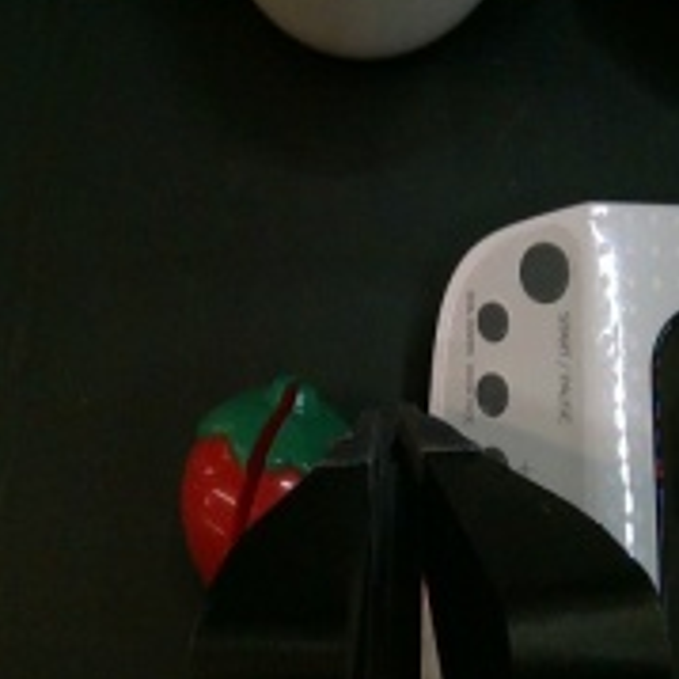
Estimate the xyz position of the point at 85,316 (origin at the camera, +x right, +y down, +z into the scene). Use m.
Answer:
(-0.083, -0.005, 0.197)

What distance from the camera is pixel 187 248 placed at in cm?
19.9

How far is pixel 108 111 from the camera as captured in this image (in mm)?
215

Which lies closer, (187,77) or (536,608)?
(536,608)

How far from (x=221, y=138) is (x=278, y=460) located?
3.98 inches

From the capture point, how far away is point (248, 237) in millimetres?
198

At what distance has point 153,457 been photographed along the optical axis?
0.183 metres

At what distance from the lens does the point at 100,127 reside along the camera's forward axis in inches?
8.43

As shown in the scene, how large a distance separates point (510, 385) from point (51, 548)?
0.456ft

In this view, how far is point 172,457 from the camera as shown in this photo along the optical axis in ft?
0.598

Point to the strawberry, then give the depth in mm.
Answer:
(248,491), 143 mm

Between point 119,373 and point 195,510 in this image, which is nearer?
point 195,510

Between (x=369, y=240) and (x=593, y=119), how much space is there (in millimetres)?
81

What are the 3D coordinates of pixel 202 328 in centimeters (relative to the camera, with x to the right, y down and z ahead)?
(-4.3, -0.3, 19.2)

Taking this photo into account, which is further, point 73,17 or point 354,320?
point 73,17

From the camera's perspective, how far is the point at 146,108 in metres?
0.214

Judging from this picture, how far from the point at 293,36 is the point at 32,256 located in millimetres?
104

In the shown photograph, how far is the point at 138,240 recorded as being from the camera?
7.94 inches
